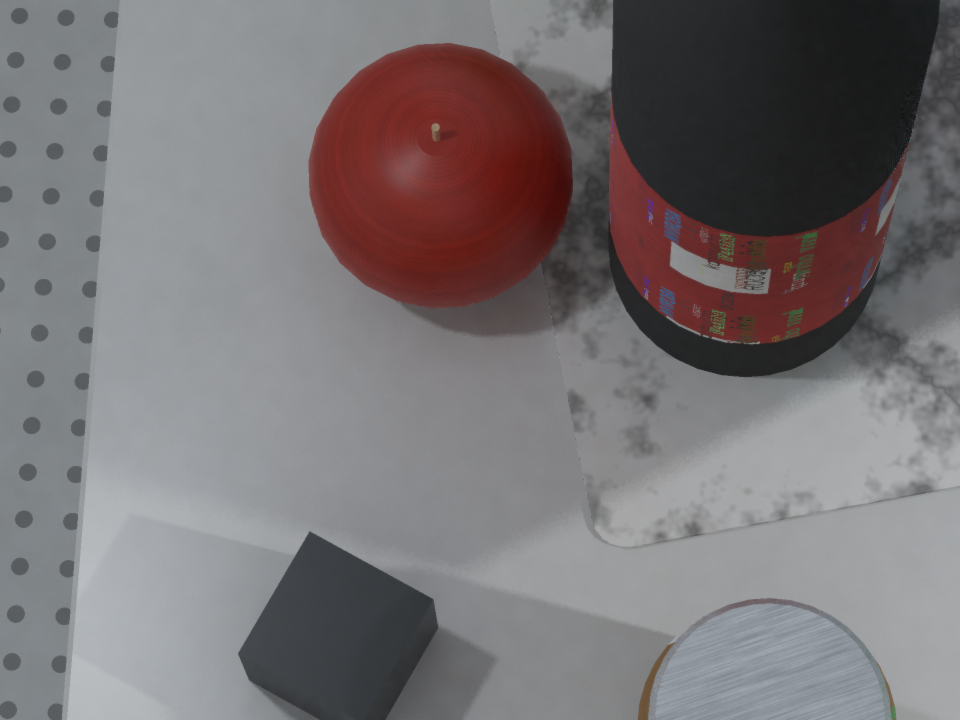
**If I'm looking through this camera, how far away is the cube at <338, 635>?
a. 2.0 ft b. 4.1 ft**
b

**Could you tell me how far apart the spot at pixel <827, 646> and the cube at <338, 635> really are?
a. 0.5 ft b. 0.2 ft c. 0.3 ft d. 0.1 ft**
a

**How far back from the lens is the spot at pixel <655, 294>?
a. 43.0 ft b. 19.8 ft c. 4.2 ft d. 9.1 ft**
c

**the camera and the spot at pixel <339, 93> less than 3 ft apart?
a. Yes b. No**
b

